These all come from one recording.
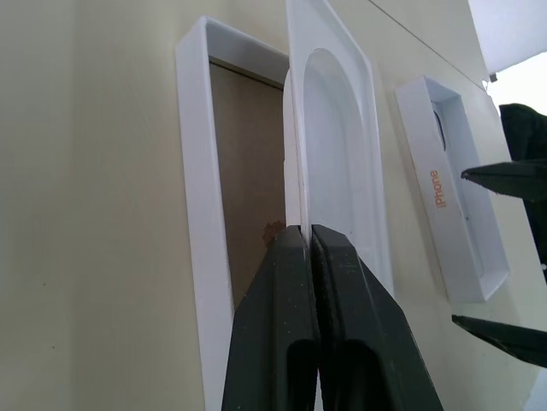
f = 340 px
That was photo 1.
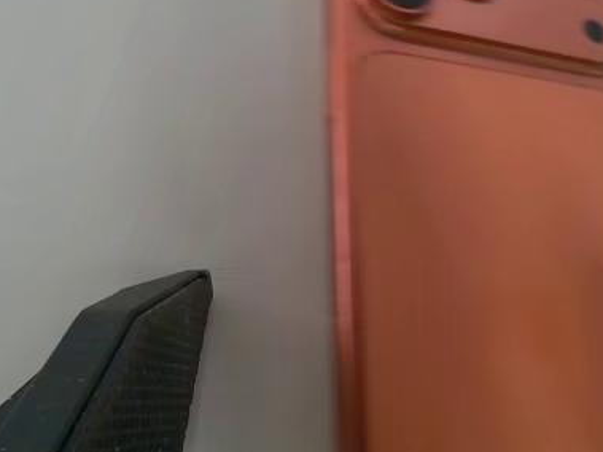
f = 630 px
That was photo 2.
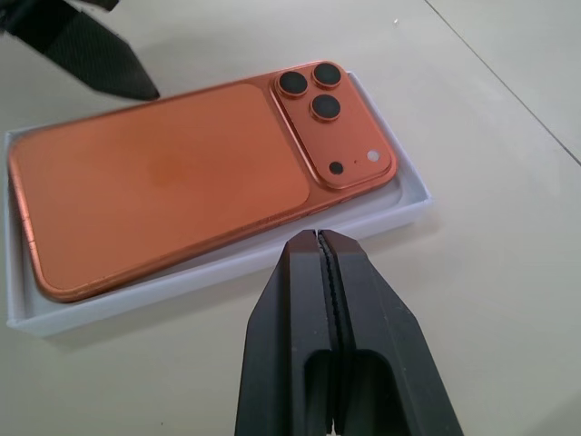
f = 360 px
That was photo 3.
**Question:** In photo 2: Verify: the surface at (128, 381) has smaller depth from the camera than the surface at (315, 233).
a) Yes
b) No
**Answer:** a

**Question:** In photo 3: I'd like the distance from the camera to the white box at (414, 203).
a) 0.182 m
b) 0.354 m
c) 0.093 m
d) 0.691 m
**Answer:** a

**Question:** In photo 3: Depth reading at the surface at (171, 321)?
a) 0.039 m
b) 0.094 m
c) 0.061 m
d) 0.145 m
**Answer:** d

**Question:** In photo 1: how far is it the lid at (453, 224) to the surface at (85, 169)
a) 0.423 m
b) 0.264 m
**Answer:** b

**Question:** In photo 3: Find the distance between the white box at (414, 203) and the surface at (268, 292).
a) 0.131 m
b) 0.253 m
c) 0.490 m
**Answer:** a

